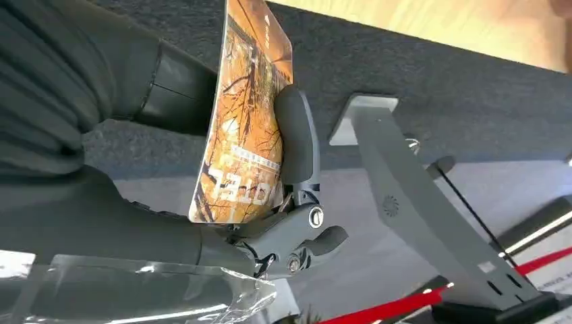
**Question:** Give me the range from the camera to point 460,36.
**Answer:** 32.0 cm

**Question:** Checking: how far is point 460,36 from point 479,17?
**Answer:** 2.4 cm

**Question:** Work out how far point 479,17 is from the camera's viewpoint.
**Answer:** 30.8 cm

